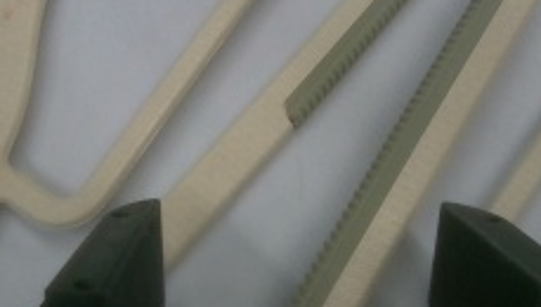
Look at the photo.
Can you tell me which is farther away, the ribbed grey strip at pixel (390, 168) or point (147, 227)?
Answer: the ribbed grey strip at pixel (390, 168)
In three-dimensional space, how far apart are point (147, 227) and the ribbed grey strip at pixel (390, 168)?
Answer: approx. 5.8 centimeters
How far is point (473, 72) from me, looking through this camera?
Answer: approx. 12.4 centimeters
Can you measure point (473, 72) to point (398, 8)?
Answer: approx. 2.4 centimeters
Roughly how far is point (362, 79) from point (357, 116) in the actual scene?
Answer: approx. 1.0 centimeters
